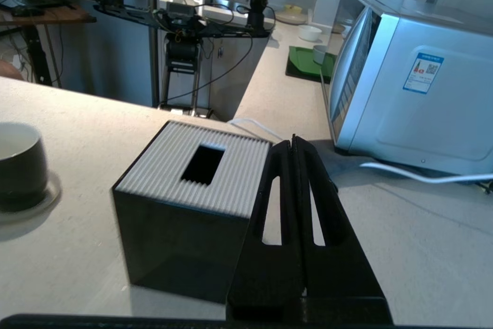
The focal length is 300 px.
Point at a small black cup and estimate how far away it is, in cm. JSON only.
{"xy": [4, 164], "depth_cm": 34.4}
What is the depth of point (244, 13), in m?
1.421
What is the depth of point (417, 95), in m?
0.534
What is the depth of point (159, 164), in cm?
28.7
